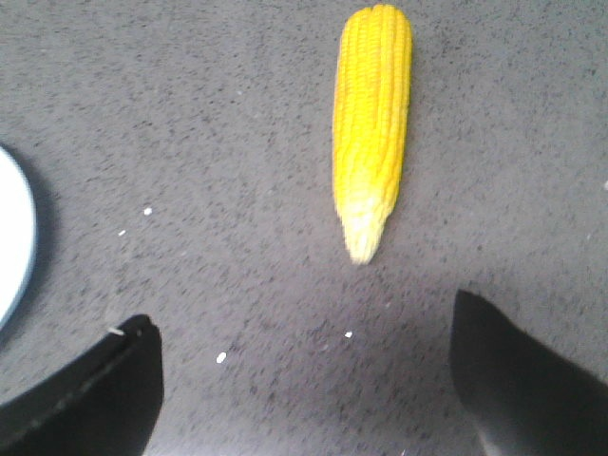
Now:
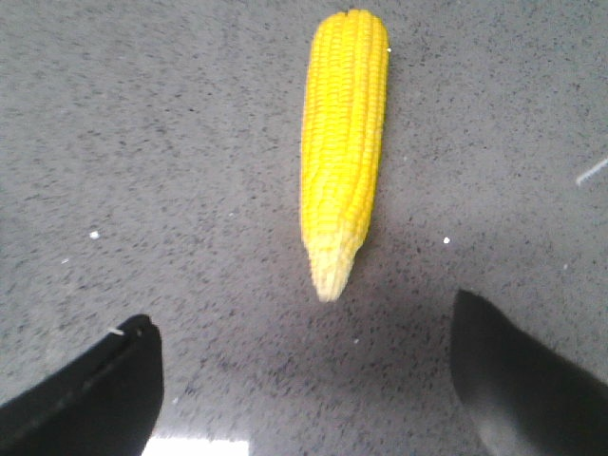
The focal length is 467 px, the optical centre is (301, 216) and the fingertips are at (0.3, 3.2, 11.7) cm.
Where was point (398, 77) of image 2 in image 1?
[421, 68]
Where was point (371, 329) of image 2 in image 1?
[402, 293]
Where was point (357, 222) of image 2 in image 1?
[386, 189]
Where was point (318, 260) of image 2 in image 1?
[351, 225]
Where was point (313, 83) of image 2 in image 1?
[342, 70]
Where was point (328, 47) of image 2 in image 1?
[355, 37]
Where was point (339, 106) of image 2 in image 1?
[367, 87]
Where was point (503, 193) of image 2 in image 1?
[525, 169]
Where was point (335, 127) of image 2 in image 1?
[364, 105]
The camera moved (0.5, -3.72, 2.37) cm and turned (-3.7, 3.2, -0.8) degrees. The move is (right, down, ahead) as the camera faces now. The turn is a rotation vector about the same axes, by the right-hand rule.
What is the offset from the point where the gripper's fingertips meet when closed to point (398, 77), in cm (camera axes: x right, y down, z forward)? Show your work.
Match in image 1: (421, 68)
Lens distortion: small
Without the rotation = (421, 68) rotated by (3.7, -3.2, 0.8) degrees = (398, 38)
Parallax in y = 38 - 77 = -39 px
Pixels from centre = 38 - 216 = -178 px
Depth = (focal length × move down - pixels from centre × move ahead) / parallax = (467 × (-3.72) - (-178) × 2.37) / (-39) = (-1737.24 - (-421.86)) / (-39) = -1315.38 / (-39) = 33.7 cm
Right of the camera = (x - centre x) × depth / focal length = (398 - 301) × 33.7 / 467 = 7.0 cm
Down from the camera = (y - centre y) × depth / focal length = (77 - 216) × 33.7 / 467 = -10.0 cm
Offset = (right, down, depth) - fingertips = (7.0, -10.0, 33.7) - (0.3, 3.2, 11.7) = (6.7, -13.2, 22.0) cm
Would the fingertips close on that exact spot? no
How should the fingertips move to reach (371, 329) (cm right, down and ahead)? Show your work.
Match in image 1: (402, 293)
Lens distortion: small
Without the rotation = (402, 293) rotated by (3.7, -3.2, 0.8) degrees = (373, 263)
Parallax in y = 263 - 329 = -66 px
Pixels from centre = 263 - 216 = 47 px
Depth = (focal length × move down - pixels from centre × move ahead) / parallax = (467 × (-3.72) - 47 × 2.37) / (-66) = (-1737.24 - 111.39) / (-66) = -1848.63 / (-66) = 28.0 cm
Right of the camera = (x - centre x) × depth / focal length = (371 - 301) × 28.0 / 467 = 4.2 cm
Down from the camera = (y - centre y) × depth / focal length = (329 - 216) × 28.0 / 467 = 6.8 cm
Offset = (right, down, depth) - fingertips = (4.2, 6.8, 28.0) - (0.3, 3.2, 11.7) = (3.9, 3.6, 16.3) cm
Would the fingertips close on that exact spot? no
